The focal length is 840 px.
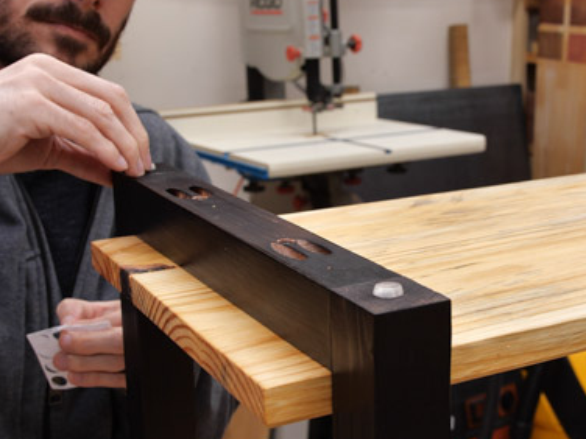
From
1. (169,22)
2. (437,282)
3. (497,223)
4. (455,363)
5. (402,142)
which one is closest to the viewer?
(455,363)

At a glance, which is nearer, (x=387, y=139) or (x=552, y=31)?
(x=387, y=139)

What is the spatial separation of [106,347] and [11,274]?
0.96 feet

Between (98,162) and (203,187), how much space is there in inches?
7.2

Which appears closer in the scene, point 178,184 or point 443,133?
point 178,184

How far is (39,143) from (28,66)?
115mm

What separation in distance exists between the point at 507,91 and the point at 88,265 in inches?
115

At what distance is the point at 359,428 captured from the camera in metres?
0.44

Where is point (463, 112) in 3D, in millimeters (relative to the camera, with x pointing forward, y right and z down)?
(3581, 734, -461)

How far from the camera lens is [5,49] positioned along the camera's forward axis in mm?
1199

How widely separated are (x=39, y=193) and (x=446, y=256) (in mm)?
806

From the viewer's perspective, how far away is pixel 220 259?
582 mm

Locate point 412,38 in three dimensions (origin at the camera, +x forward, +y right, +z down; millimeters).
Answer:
(3780, 539, -822)

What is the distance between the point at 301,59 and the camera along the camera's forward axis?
104 inches

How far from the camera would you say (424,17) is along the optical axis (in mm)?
3790

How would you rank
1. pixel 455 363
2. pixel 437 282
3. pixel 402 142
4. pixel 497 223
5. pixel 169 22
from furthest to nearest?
pixel 169 22 → pixel 402 142 → pixel 497 223 → pixel 437 282 → pixel 455 363

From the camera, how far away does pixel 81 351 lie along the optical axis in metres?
0.89

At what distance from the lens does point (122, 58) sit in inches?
128

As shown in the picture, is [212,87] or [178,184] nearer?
[178,184]

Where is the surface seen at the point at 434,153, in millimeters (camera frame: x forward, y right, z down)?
(2570, 434, -204)

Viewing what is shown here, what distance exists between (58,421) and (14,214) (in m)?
0.28

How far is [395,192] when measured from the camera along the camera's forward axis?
11.0 feet

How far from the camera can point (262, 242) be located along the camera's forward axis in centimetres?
54
